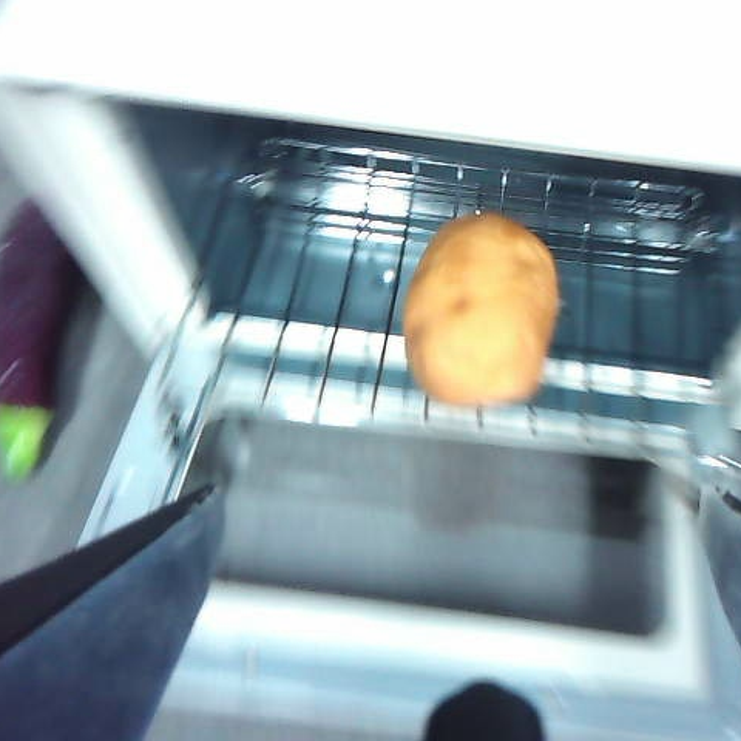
The straight-line distance between the gripper tips and the orange-brown potato at (x=479, y=307) is 13.4 cm.
The planar move that aligns the end effector with the cream oven at (x=433, y=64) is 1.3 cm left and 8.2 cm up.
The approach depth from the fingertips to the cream oven at (x=433, y=64) is about 12.4 cm.
